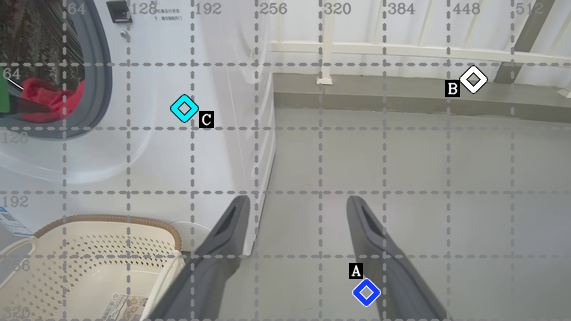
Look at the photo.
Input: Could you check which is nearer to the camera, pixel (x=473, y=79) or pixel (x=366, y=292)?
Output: Pixel (x=366, y=292).
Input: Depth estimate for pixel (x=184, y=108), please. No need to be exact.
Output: 31cm.
